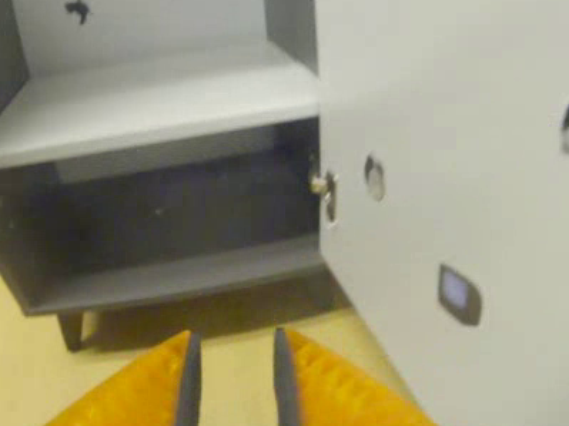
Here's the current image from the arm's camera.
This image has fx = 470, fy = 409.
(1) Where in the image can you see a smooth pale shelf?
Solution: 149,108
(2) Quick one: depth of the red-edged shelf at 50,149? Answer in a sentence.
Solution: This image doesn't seem to have a red-edged shelf in it.
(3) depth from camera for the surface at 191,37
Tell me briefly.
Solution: The depth is 24.3 in.
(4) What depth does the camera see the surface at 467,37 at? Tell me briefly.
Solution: 8.4 in.
